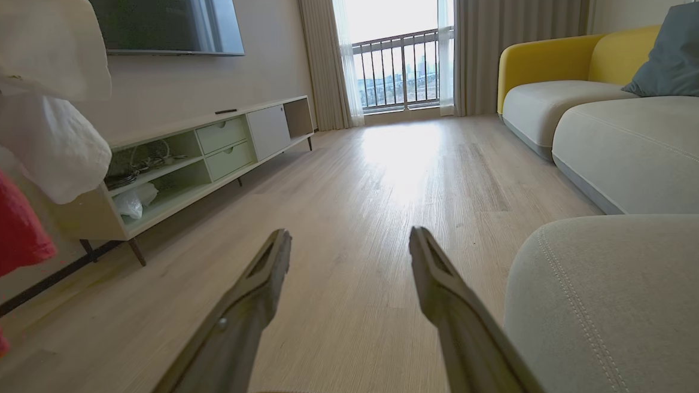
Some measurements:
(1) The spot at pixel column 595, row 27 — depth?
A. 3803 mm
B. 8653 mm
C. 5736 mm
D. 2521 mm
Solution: D
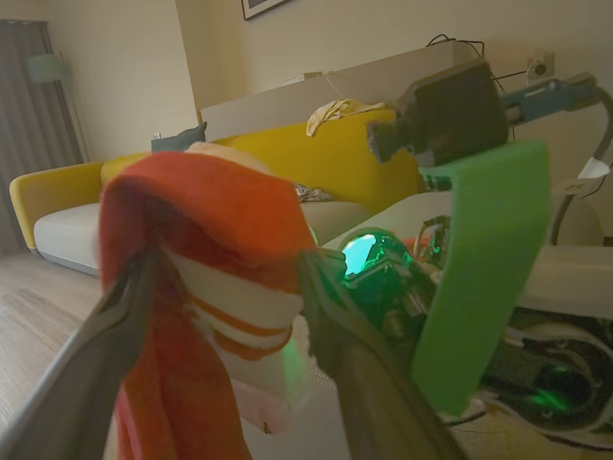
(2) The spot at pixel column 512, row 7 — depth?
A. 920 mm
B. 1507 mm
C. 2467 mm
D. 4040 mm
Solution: B
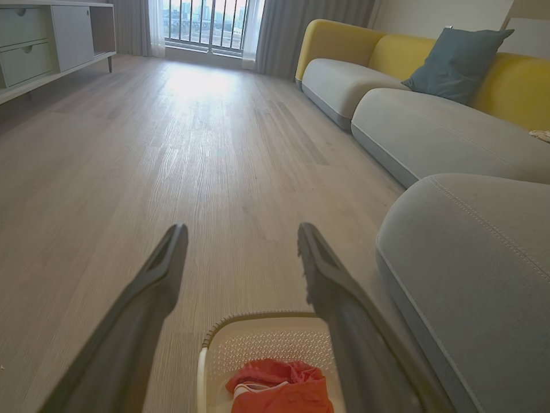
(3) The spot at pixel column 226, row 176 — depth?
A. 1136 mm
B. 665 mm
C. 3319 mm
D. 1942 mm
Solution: A
